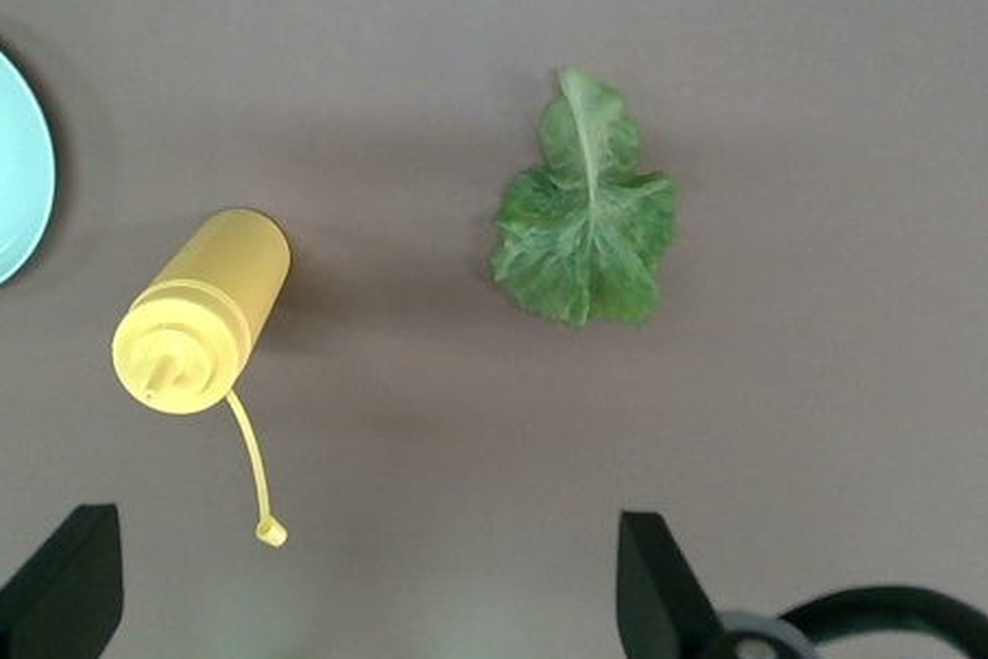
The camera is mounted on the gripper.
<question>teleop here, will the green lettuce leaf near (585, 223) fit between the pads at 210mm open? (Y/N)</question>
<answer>Y.</answer>
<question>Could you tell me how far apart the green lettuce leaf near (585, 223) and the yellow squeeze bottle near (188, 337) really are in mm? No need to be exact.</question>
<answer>259mm.</answer>
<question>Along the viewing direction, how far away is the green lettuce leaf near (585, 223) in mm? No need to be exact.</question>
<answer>535mm.</answer>
